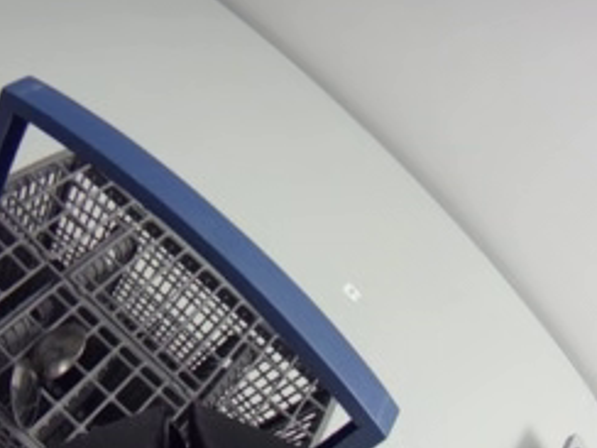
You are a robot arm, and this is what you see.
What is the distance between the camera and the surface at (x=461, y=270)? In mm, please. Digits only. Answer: 694
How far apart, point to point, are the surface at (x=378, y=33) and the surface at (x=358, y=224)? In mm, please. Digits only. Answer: 270
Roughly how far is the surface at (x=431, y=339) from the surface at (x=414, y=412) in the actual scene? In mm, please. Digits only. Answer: 98
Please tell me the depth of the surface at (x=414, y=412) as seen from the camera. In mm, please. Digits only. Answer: 505
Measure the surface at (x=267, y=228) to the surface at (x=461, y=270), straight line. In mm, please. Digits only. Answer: 289
